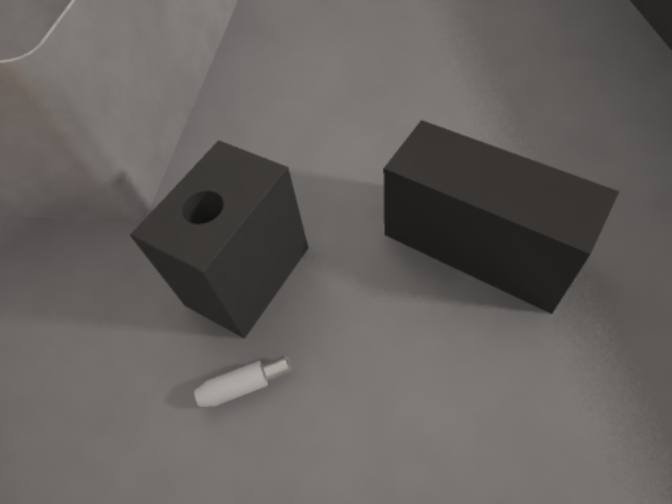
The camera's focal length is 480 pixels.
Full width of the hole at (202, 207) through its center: 19 millimetres
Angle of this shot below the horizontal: 57 degrees
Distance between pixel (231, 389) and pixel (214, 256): 71 millimetres
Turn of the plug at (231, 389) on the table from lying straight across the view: 20 degrees
